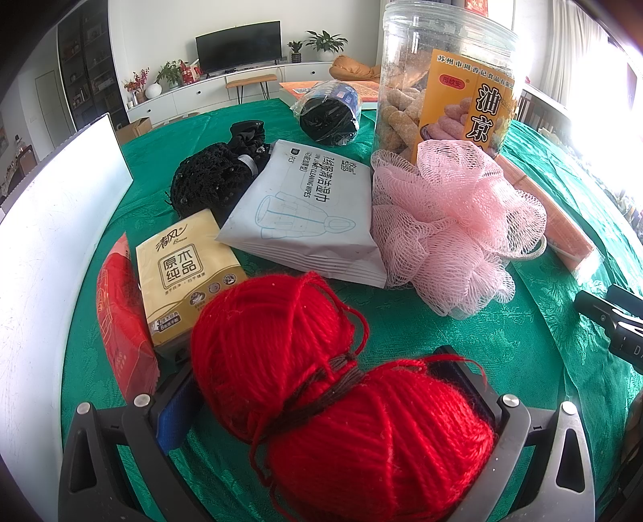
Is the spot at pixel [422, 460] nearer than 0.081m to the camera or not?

Yes.

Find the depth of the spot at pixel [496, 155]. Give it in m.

It's 0.135m away.

